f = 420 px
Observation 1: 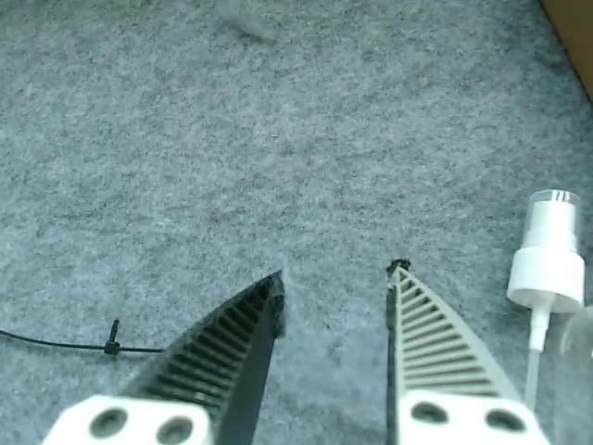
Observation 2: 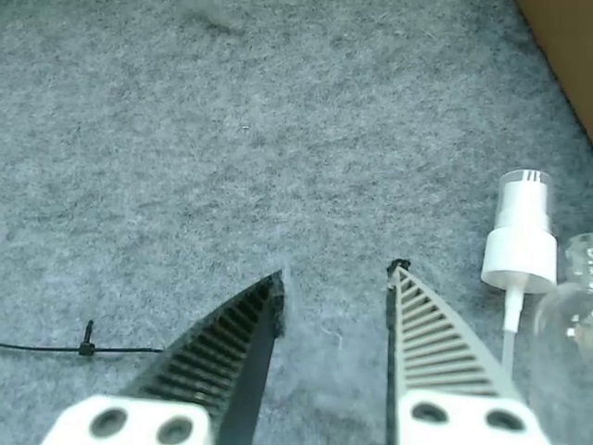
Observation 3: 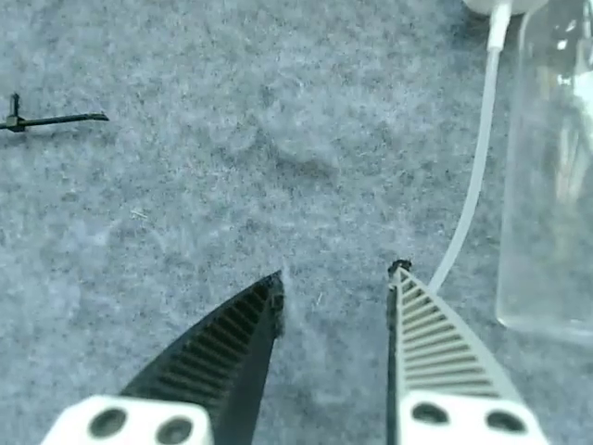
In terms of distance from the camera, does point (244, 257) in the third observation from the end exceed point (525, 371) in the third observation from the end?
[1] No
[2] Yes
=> 2
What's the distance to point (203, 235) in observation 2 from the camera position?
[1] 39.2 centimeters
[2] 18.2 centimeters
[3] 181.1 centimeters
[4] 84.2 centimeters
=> 2
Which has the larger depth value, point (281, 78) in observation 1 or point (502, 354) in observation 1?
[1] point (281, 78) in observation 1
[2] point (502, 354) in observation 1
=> 1
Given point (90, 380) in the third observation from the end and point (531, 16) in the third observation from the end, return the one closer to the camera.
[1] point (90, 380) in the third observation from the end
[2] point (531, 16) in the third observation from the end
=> 1
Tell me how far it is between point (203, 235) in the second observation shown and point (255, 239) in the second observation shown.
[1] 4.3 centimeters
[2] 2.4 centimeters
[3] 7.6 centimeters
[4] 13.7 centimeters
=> 2
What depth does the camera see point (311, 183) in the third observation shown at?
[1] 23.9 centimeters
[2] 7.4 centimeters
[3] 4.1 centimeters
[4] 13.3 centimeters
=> 4
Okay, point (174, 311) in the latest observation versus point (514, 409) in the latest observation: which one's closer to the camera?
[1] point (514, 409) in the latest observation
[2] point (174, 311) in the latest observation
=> 1
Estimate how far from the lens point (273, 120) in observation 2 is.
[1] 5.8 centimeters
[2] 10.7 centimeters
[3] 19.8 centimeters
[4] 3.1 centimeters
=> 3
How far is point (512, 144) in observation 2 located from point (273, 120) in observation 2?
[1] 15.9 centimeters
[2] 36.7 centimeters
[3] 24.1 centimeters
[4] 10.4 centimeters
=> 4
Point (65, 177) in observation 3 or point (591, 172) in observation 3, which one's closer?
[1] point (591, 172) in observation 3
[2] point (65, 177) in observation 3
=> 1
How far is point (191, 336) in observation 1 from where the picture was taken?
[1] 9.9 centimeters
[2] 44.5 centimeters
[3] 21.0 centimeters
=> 1
